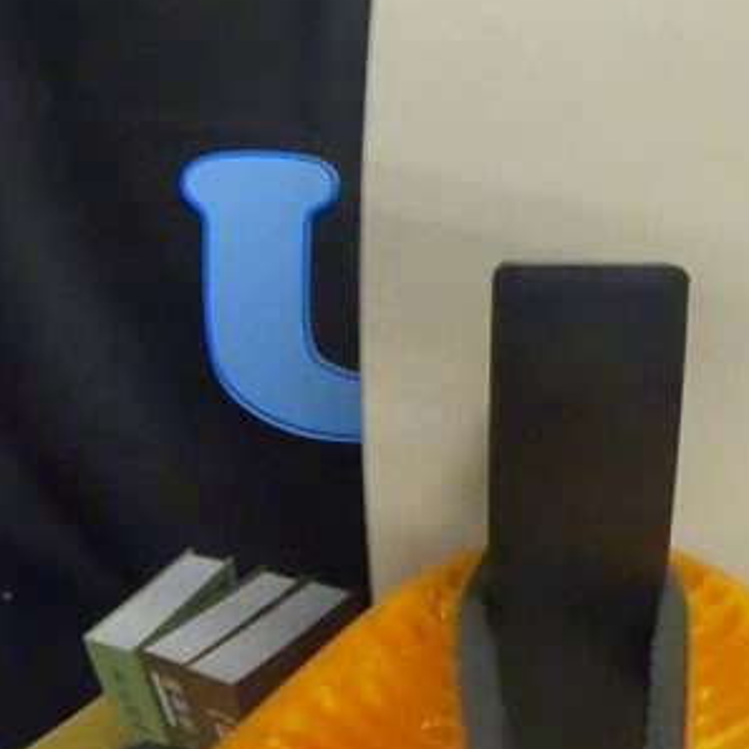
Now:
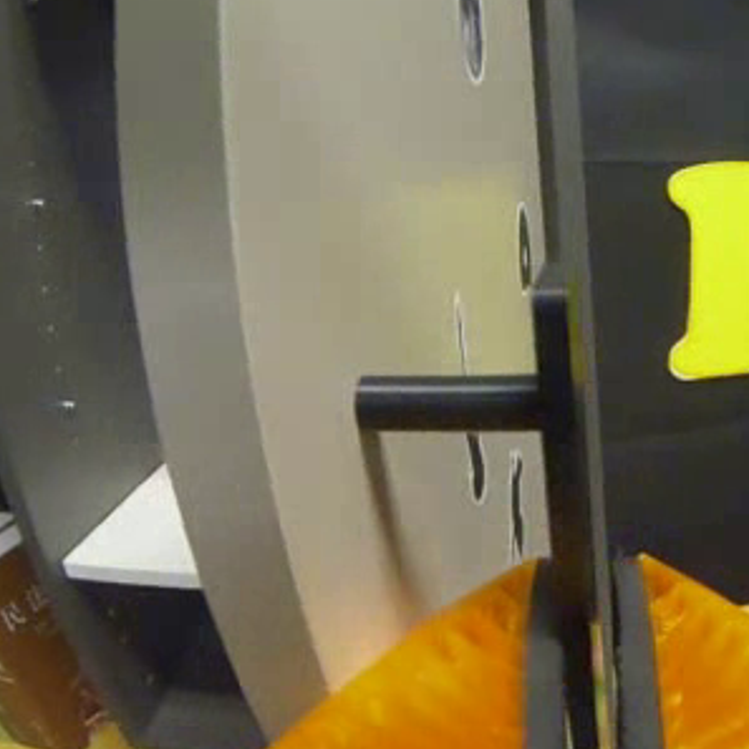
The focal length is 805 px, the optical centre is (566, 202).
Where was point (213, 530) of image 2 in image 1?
moved
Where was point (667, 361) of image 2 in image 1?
out of view
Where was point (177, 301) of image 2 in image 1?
moved
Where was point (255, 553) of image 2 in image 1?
moved
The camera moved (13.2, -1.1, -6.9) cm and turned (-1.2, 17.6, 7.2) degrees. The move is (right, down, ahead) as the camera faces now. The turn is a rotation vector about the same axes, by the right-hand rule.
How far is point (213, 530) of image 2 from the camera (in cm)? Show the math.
In image 1: it moved, so can't triangulate
Depth by eye ≈ 8.1 cm
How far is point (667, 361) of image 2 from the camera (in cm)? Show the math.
In image 1: out of view, so can't triangulate
Depth by eye ≈ 73.6 cm
